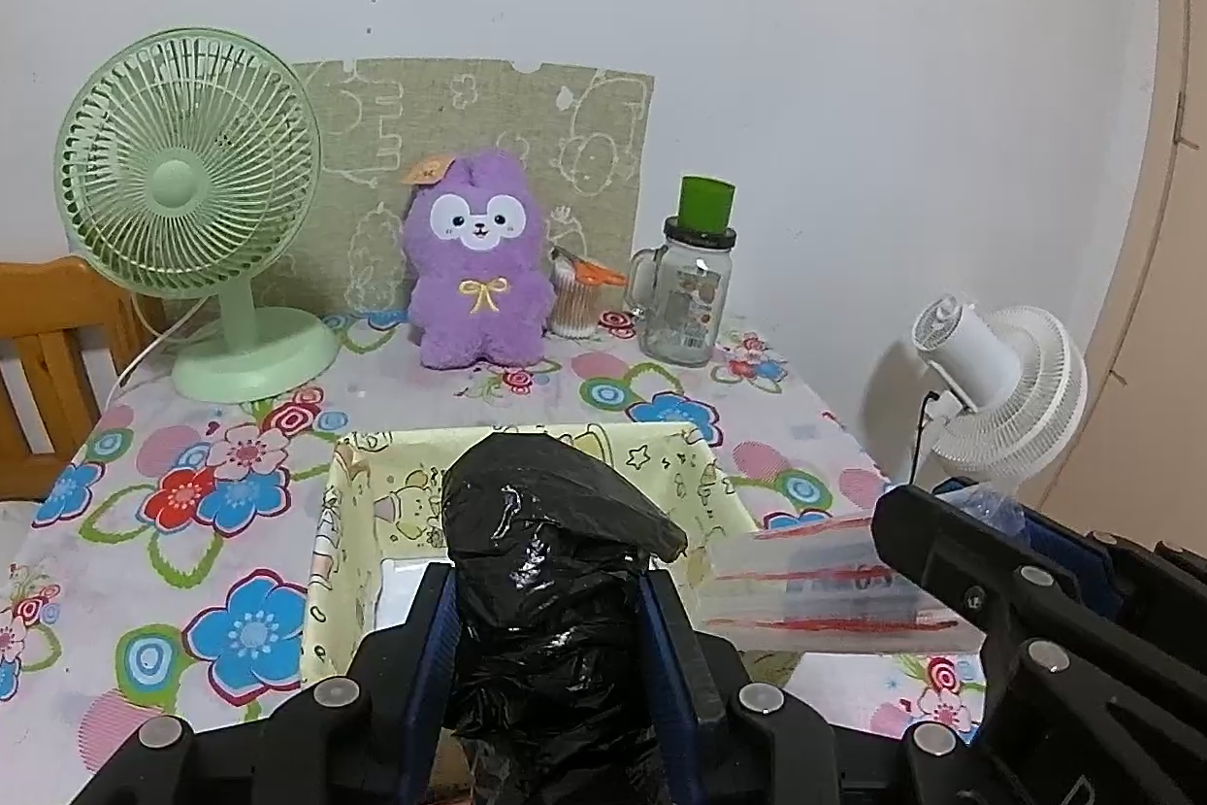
### If this photo were printed on thin paper and viewed from the front, which side would the green fan be on, right or left?
Left

### To carry something from the green cap near (706, 197) over to the green fan, which direction in the camera image does the arm travel, left or right?
Left

### Which of the green cap near (706, 197) or the purple plush toy could be slid right, as the camera sees it, without getting any closer to the other?
The green cap

### Pulled directly away from the camera, would the purple plush toy lead the way ahead of the green fan?
Yes

### If the green fan were perfectly sharp in this shot, would any blur on the purple plush toy come from it being in front of the focus or behind the focus?
Behind the focus

